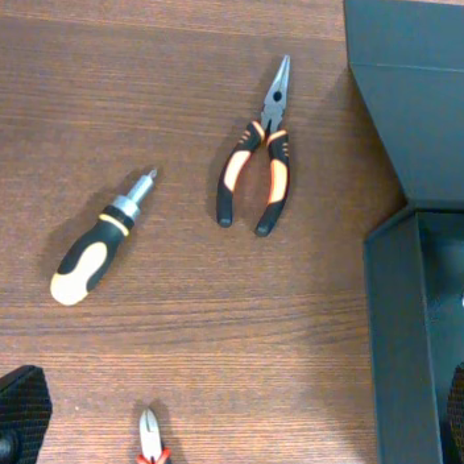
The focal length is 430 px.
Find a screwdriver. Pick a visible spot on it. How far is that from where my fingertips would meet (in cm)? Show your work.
Where the fingertips would meet: pixel (246, 388), depth ~ 9.5 cm
Screwdriver: pixel (85, 264), depth ~ 29.0 cm
Ahead = object depth - fingertip depth = 29.0 - 9.5 = 19.5 cm
Right of the fingertips ~ -11.2 cm
Down from the fingertips ~ -1.5 cm
Distance = sqrt(ahead**2 + right**2 + down**2) = sqrt(19.5**2 + (-11.2)**2 + (-1.5)**2) = 22.5 cm
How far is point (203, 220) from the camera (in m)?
0.34
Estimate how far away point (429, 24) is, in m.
0.41
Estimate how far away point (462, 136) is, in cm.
33.1
